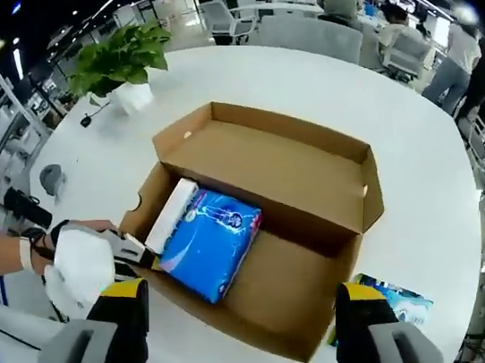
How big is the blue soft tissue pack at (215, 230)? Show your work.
Actual size ≈ 13.1 cm
Edges: (187, 286), (232, 197)
Apparent size = √((232 - 187)² + (286 - 197)²) = 100 px
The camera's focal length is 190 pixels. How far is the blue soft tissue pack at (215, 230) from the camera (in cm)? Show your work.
Distance from the camera = focal length × actual size / apparent size = 190 × 13.1 / 100 = 24.9 cm
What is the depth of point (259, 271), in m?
0.261
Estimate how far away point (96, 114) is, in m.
0.678
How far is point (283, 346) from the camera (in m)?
0.161
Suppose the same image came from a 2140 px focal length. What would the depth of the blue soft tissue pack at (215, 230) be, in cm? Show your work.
Distance from the camera = focal length × actual size / apparent size = 2140 × 13.1 / 100 = 280.3 cm
